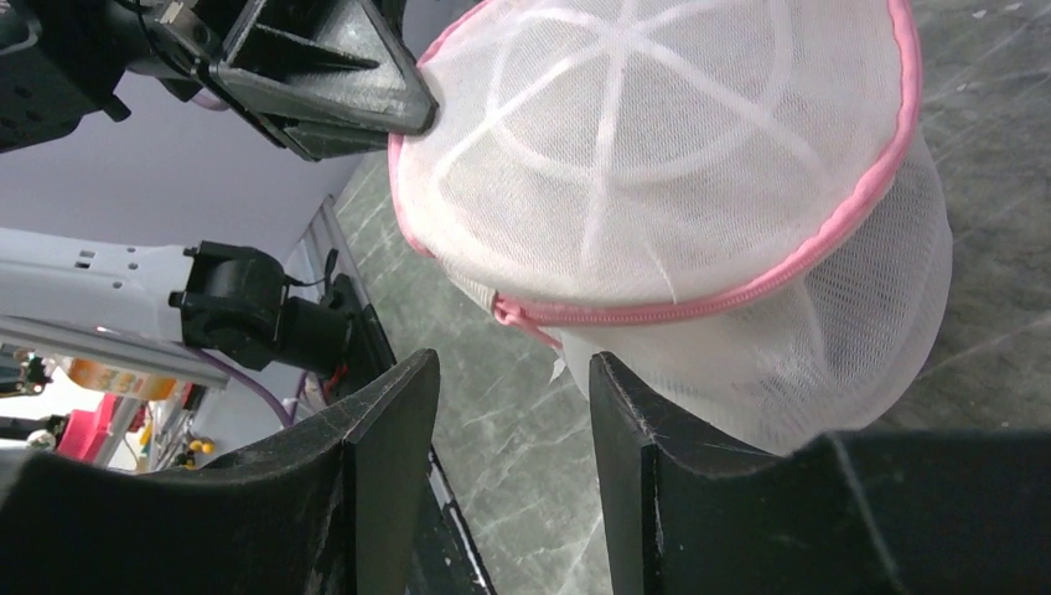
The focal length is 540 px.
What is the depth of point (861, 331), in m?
0.155
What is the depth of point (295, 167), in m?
0.701
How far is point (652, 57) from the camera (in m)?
0.144
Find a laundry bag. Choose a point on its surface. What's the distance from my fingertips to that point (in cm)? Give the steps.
Where the fingertips would meet: at (514, 363), depth ≈ 14.9 cm
Laundry bag: at (666, 186), depth ≈ 13.6 cm
Ahead = object depth - fingertip depth = 13.6 - 14.9 = -1.3 cm
Right of the fingertips ≈ 3.9 cm
Down from the fingertips ≈ -4.6 cm
Distance = √(ahead² + right² + down²) = √((-1.3)² + 3.9² + (-4.6)²) = 6.2 cm
